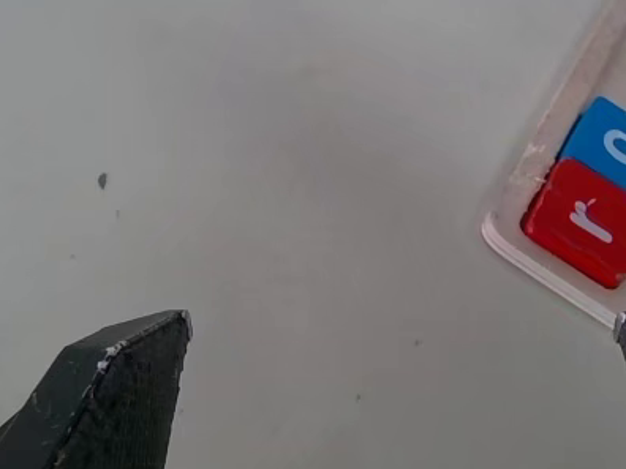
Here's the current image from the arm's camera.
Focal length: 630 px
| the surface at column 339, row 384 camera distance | 14.4 centimeters |
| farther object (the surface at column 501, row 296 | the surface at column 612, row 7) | the surface at column 612, row 7 |
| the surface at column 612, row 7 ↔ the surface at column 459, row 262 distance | 13.9 centimeters |
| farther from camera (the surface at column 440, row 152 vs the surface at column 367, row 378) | the surface at column 440, row 152 |
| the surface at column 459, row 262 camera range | 17.1 centimeters |
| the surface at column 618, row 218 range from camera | 18.0 centimeters |
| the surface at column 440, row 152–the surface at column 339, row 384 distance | 8.1 centimeters |
